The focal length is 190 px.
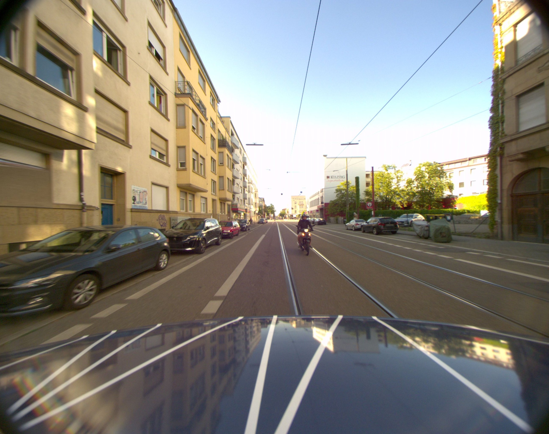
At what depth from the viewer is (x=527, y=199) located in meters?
9.86

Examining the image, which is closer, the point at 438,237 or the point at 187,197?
the point at 438,237

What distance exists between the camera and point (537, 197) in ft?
30.9

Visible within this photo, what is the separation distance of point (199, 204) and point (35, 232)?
42.0ft

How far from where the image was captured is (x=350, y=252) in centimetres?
916

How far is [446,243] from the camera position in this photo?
10655 mm

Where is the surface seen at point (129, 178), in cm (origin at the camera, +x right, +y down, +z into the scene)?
(-743, -204, 982)

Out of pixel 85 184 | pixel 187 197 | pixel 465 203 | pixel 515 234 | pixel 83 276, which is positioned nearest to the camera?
pixel 83 276

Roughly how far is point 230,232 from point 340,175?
4296 centimetres

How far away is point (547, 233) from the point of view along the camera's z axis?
918 centimetres

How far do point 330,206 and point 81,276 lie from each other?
44833mm

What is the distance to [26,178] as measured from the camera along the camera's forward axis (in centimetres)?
622

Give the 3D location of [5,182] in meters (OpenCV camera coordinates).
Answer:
(-7.96, -1.07, 5.68)

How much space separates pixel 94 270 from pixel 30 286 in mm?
864

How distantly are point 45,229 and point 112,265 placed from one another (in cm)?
440

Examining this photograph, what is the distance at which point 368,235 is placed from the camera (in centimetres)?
1758

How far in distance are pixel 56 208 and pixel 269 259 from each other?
24.6 feet

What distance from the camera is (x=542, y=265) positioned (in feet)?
21.1

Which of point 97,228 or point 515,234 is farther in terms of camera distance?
point 515,234

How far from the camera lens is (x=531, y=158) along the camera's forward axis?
9317mm

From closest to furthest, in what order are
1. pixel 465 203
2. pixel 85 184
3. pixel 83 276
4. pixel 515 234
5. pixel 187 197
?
pixel 83 276 → pixel 85 184 → pixel 515 234 → pixel 187 197 → pixel 465 203

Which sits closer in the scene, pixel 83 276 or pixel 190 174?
pixel 83 276

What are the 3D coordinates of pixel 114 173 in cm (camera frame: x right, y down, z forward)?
(-741, -212, 886)
